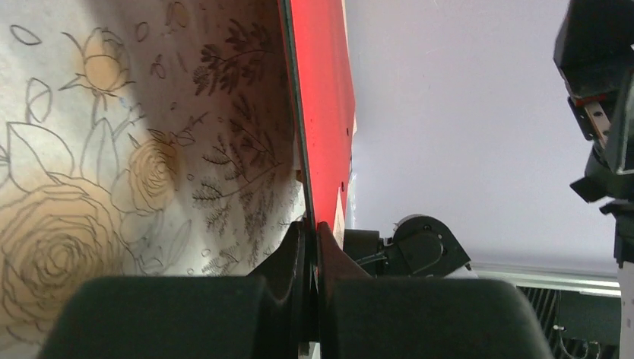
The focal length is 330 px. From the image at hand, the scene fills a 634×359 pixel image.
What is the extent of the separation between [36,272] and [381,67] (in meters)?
0.581

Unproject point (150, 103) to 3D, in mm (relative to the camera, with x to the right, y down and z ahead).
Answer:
(-59, -27, 115)

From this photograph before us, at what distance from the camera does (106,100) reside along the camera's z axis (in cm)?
9.7

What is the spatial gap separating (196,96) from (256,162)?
0.228 ft

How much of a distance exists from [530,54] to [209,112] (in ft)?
1.878

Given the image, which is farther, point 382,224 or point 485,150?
point 382,224

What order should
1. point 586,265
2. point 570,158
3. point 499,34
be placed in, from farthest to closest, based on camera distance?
point 586,265 → point 570,158 → point 499,34

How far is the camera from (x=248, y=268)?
0.198 m

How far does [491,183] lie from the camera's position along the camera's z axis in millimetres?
628

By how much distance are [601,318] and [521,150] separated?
47.0 centimetres

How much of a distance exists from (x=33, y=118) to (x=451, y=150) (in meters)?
0.632

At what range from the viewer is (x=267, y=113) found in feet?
0.731

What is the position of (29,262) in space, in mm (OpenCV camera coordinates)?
(-68, 20, 76)

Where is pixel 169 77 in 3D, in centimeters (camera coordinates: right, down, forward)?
(-5.6, -3.9, 12.4)

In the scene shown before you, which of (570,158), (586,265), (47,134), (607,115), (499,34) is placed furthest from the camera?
(586,265)

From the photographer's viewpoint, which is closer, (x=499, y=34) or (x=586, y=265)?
(x=499, y=34)

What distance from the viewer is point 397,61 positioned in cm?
57.3

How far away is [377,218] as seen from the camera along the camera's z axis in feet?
2.325

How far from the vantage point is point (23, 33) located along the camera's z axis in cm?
7.5

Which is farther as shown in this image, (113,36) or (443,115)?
(443,115)

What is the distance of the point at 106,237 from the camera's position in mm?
97

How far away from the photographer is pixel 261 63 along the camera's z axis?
210 mm

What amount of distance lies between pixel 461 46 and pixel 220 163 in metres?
0.524
